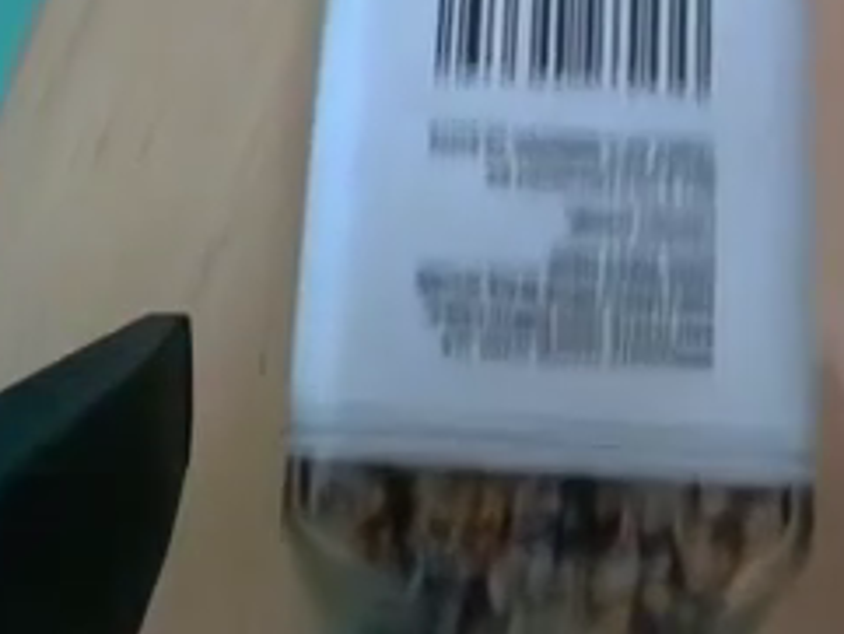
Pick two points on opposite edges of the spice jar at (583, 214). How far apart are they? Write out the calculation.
True span ≈ 4.0 cm
Endpoints: (304, 202), (808, 224)
Span in the image = √((808 − 304)² + (224 − 202)²) = 504 px
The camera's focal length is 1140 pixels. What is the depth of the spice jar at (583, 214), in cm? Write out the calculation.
Distance = focal length × true span ÷ span in the image = 1140 × 4.0 ÷ 504 = 9.0 cm
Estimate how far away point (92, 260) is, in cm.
13.1
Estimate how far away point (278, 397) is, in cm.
12.8
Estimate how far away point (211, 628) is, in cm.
12.2
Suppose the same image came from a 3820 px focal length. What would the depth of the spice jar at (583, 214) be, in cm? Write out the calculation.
Distance = focal length × true span ÷ span in the image = 3820 × 4.0 ÷ 504 = 30.3 cm
